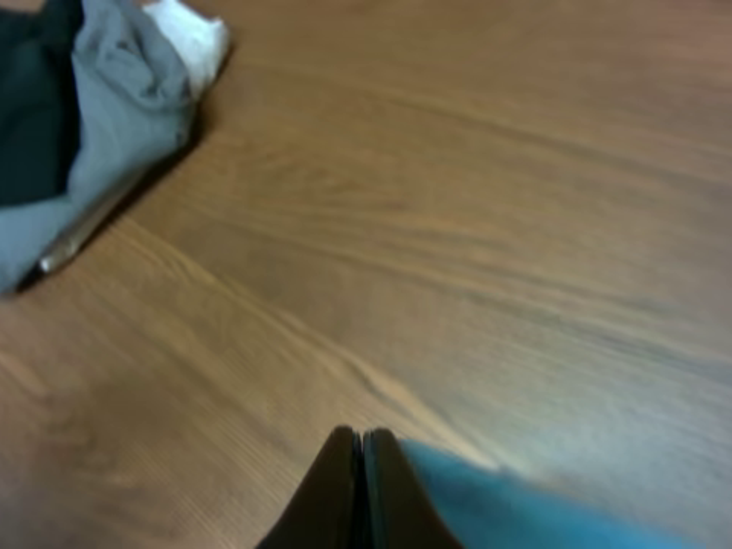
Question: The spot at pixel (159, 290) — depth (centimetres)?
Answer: 42.7 centimetres

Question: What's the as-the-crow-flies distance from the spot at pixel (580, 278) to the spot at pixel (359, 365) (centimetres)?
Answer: 15.6 centimetres

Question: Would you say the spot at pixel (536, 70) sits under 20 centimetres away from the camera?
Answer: no

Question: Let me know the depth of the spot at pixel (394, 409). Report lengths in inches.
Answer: 12.6 inches

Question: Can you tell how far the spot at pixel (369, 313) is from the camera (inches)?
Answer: 14.0 inches

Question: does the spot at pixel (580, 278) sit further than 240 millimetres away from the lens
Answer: yes

